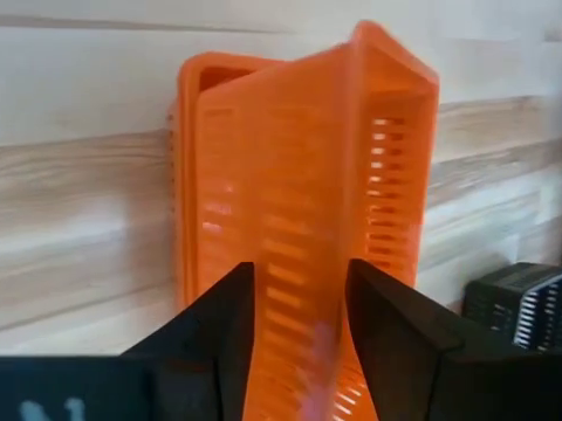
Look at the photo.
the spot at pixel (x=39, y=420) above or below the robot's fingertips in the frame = below
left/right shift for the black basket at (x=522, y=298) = right 20.3 cm
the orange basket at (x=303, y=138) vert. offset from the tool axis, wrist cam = up 3.9 cm
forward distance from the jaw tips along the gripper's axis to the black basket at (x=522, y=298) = 17.1 cm
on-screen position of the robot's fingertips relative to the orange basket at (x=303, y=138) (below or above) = below
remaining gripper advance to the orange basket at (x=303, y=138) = 0.7 cm
